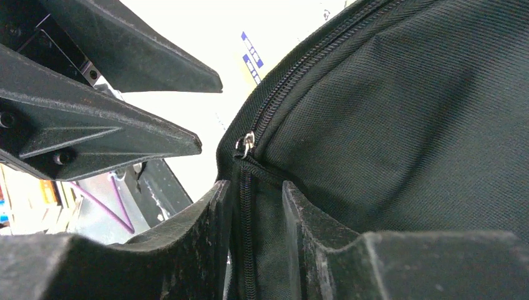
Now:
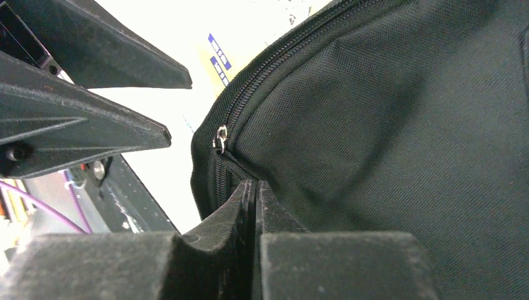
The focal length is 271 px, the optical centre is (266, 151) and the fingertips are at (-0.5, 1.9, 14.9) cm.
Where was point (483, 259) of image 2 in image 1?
out of view
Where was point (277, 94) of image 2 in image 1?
[311, 98]
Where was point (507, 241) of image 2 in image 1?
out of view
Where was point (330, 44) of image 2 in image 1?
[370, 40]
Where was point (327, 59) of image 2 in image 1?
[367, 56]
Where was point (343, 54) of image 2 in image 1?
[384, 50]
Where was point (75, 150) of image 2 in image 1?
[113, 156]
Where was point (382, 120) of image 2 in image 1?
[427, 122]
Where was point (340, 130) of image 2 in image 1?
[380, 135]
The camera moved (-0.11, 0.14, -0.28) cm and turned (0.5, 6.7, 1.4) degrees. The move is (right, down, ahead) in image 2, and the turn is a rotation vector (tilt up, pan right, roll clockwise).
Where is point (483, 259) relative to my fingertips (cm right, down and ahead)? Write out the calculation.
In image 1: out of view, so can't triangulate
Estimated depth ~ 13.7 cm
Right of the camera ~ 11.2 cm
Down from the camera ~ 5.5 cm
Offset = (right, down, depth) - fingertips = (11.2, 5.5, 13.7) - (-0.5, 1.9, 14.9) = (11.7, 3.6, -1.2) cm
Between the fingers? no
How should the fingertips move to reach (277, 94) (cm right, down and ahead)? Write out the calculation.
In image 1: (311, 98)
Lens distortion: small
Corrected for the turn = (311, 98) rotated by (-0.5, -6.7, -1.4) degrees = (278, 100)
Parallax in y = 100 - 94 = 6 px, too small to triangulate
Estimated depth ~ 14.5 cm
Right of the camera = (x - centre x) * depth / focal length = (277 - 266) * 14.5 / 271 = 0.6 cm
Down from the camera = (y - centre y) * depth / focal length = (94 - 151) * 14.5 / 271 = -3.0 cm
Offset = (right, down, depth) - fingertips = (0.6, -3.0, 14.5) - (-0.5, 1.9, 14.9) = (1.1, -4.9, -0.4) cm
Between the fingers? no
